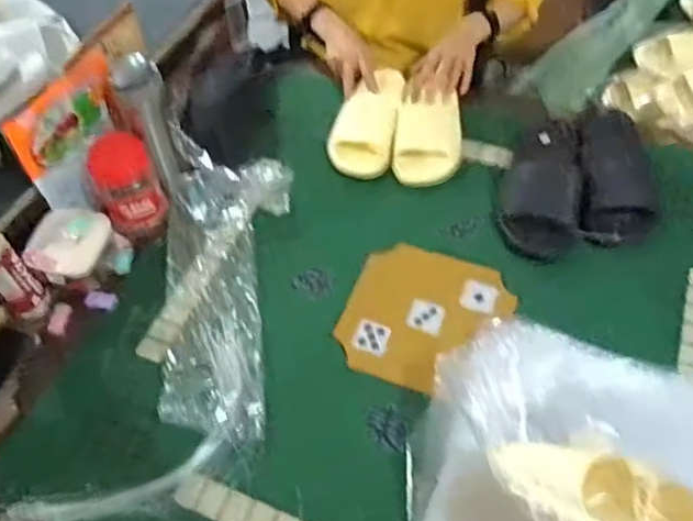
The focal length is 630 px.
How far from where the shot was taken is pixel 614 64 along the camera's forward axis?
3.636 ft

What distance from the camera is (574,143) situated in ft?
3.142

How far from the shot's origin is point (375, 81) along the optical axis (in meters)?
1.074

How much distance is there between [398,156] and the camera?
98.1 cm

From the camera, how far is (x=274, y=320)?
83.5 cm

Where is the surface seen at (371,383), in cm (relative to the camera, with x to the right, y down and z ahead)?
(3.1, 15.4, 78.9)

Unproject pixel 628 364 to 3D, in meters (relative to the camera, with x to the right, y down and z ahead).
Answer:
(0.332, 0.123, 0.769)

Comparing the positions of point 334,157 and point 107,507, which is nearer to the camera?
point 107,507

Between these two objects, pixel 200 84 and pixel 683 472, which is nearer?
pixel 683 472

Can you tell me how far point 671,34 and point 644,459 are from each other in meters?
0.706

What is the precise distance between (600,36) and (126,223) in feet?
2.815

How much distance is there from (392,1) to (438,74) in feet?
0.584

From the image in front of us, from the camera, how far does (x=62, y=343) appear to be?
839 millimetres

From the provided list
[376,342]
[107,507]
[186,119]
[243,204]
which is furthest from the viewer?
[186,119]

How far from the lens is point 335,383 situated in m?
0.790

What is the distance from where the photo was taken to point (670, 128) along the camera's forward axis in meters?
0.999

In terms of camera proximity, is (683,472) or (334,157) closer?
(683,472)

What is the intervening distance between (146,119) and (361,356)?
0.450 m

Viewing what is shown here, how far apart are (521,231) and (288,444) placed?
44.9 centimetres

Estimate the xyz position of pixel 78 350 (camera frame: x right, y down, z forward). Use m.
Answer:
(-0.370, 0.124, 0.837)

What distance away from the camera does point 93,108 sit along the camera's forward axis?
86.4cm

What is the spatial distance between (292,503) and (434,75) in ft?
2.271

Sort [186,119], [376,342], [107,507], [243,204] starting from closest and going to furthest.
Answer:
[107,507], [376,342], [243,204], [186,119]
